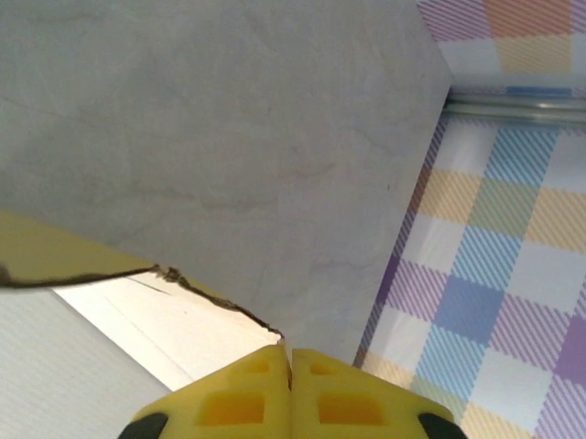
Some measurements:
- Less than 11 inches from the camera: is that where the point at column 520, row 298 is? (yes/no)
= No
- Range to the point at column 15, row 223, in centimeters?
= 22.3
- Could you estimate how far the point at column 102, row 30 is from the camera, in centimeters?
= 23.6
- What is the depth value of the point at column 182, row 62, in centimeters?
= 28.1
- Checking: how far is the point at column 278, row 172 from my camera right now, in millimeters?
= 388
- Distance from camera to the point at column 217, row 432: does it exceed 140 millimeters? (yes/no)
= No
